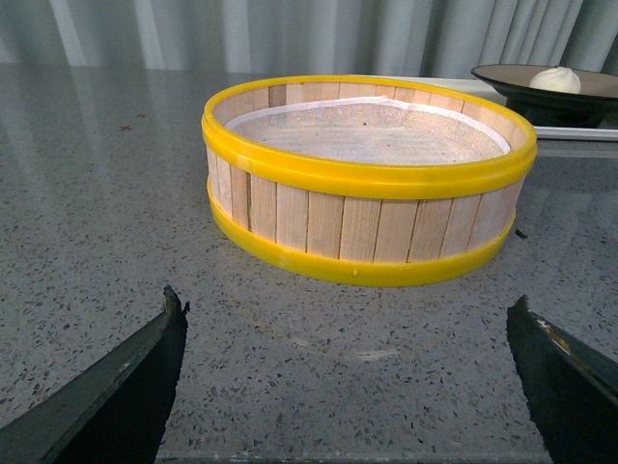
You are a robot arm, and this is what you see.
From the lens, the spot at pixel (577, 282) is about 21.4 centimetres away.
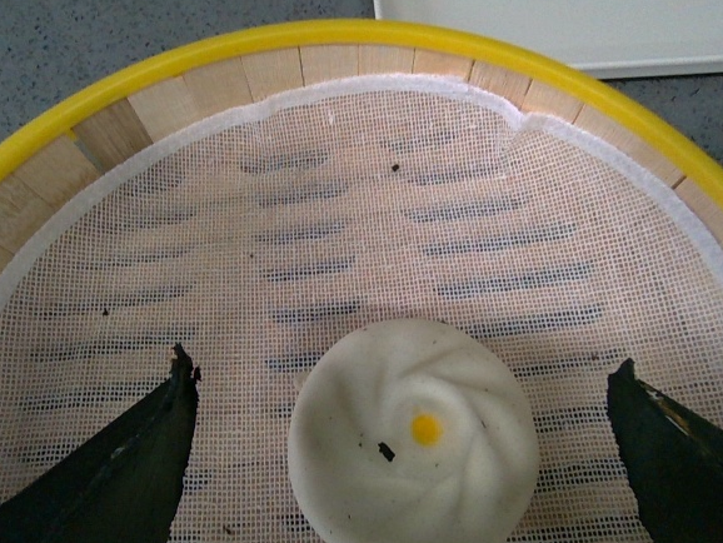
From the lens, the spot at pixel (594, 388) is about 13.6 centimetres away.
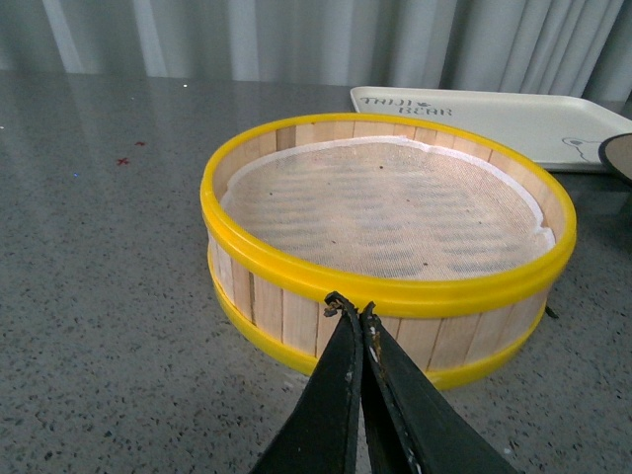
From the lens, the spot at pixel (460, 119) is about 55.4 centimetres away.
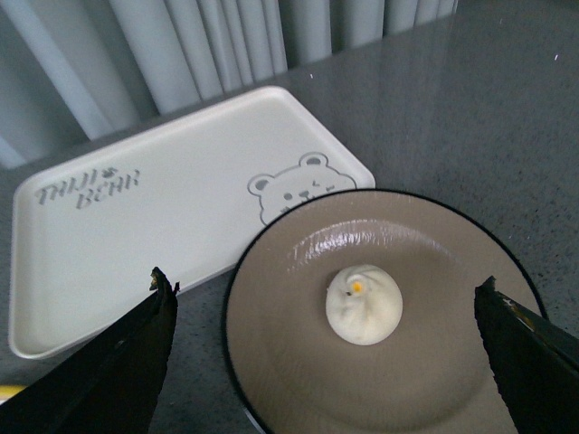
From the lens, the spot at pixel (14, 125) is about 46.8 centimetres away.
